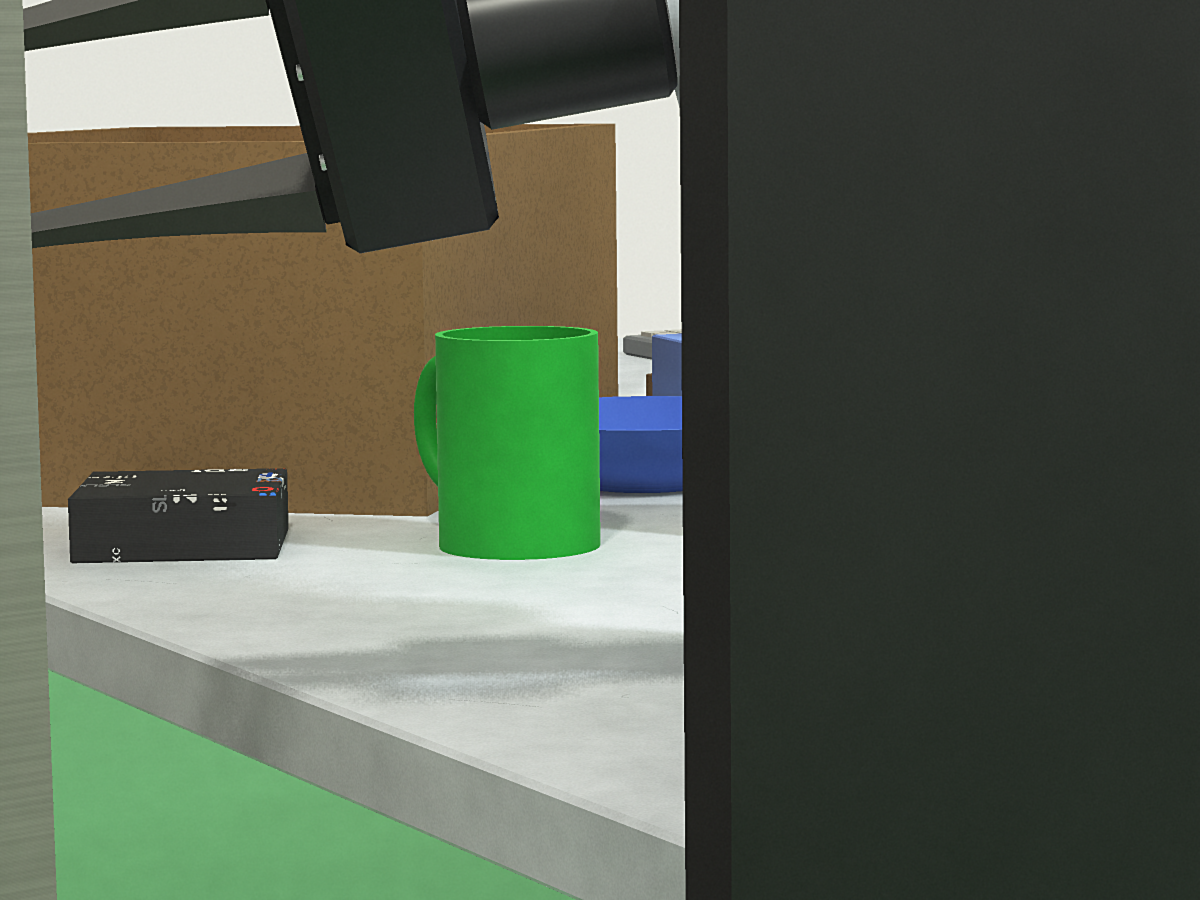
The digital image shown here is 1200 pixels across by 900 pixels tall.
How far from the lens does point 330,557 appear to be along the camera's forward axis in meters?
1.166

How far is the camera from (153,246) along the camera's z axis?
1284 millimetres

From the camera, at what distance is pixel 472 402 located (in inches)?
45.33

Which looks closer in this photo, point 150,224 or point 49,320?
point 150,224

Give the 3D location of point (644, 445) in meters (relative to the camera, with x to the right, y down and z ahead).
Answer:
(0.021, -0.002, 1.298)

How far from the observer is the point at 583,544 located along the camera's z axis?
1168 mm

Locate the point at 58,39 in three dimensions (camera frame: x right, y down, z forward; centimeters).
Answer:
(-15.8, -12.0, 81.5)

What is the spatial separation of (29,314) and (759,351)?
19.0 centimetres

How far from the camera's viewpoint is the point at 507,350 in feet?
3.752

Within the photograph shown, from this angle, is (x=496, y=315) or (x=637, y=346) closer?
(x=496, y=315)

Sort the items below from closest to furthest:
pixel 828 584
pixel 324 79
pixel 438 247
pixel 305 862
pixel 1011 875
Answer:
pixel 828 584
pixel 1011 875
pixel 324 79
pixel 438 247
pixel 305 862

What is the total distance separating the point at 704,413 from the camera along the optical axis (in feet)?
2.263

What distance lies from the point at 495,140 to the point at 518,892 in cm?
161.1

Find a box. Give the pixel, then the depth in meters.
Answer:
(179, 515), 1.158 meters

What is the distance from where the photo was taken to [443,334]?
3.873 feet

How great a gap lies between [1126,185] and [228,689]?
1.218 feet

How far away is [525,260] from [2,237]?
34.20 inches

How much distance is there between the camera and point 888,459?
0.710m
